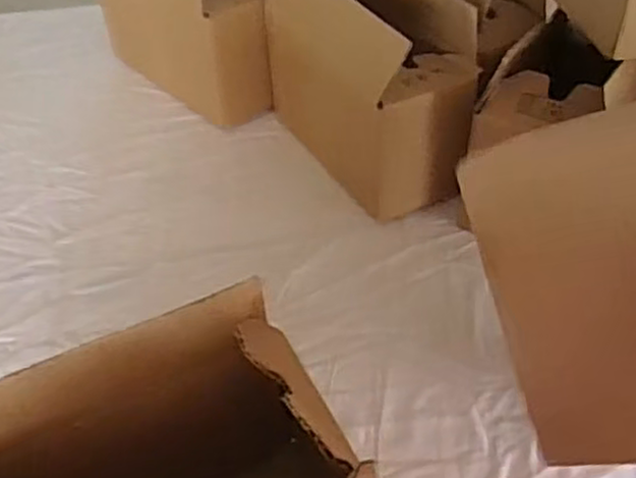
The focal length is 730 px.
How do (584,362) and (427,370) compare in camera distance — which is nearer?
(584,362)

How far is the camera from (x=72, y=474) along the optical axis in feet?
1.275

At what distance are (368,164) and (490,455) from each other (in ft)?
0.781

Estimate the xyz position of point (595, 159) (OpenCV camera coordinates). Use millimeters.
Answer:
(136, -39, 341)

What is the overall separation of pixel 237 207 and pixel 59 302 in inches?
5.75

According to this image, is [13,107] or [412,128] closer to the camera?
[412,128]

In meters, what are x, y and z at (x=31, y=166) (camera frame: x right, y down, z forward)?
(-0.239, -0.063, 0.659)

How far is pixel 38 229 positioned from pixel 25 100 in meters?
0.174

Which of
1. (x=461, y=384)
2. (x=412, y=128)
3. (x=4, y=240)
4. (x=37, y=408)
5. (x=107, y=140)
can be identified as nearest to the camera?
(x=37, y=408)

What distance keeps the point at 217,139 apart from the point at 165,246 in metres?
0.128

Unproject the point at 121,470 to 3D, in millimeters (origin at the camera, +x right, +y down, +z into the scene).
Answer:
(-96, 114, 396)

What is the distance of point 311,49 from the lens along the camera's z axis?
0.585 meters

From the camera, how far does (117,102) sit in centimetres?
70.3

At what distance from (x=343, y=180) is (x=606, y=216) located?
29.4 centimetres

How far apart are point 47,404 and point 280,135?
0.378 m

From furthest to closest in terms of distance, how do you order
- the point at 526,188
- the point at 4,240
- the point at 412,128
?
the point at 4,240 → the point at 412,128 → the point at 526,188

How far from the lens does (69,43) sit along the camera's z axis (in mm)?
782

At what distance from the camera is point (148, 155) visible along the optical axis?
2.162 feet

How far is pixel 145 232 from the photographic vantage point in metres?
0.593

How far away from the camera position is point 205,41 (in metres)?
0.613

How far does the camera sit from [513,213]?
0.374m

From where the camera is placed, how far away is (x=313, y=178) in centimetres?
62.1

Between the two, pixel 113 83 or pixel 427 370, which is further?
pixel 113 83
